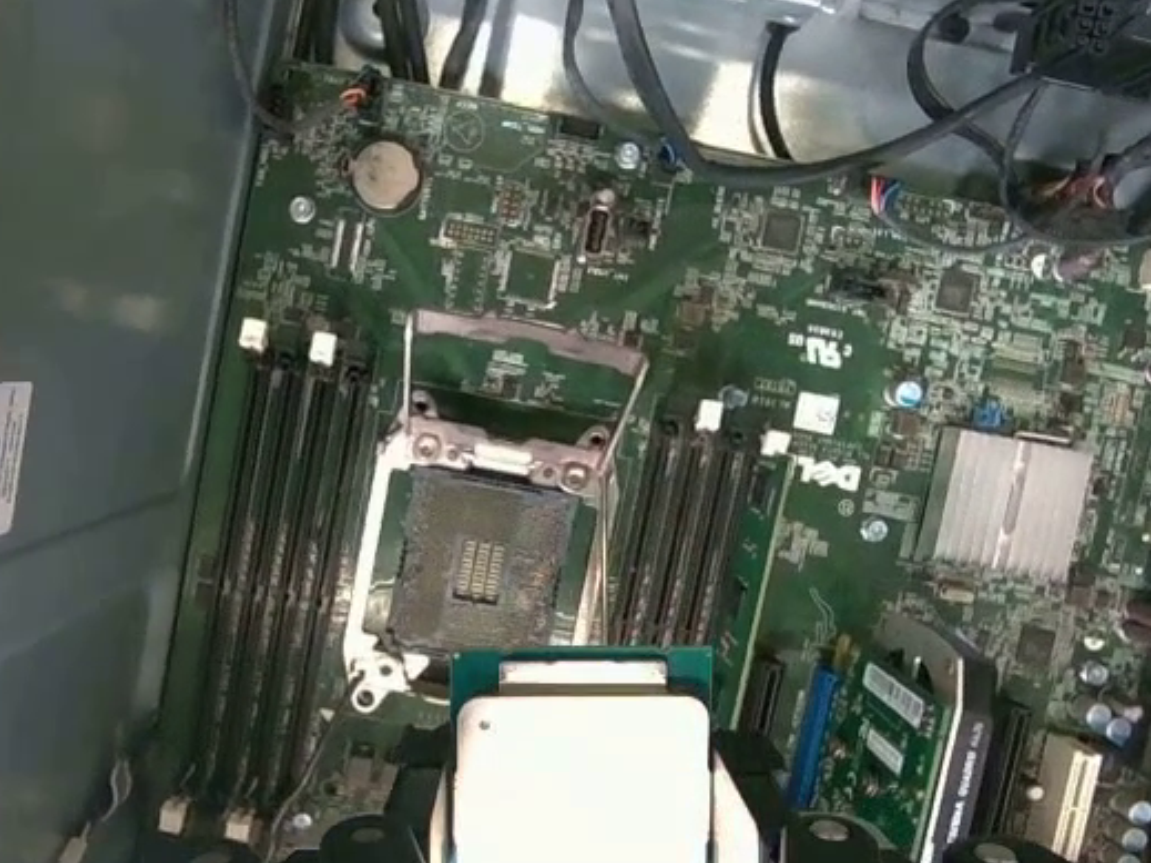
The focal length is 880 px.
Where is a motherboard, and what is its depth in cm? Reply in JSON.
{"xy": [557, 393], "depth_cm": 27.6}
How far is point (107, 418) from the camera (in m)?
0.206
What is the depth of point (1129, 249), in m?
0.278
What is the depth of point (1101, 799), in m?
0.286
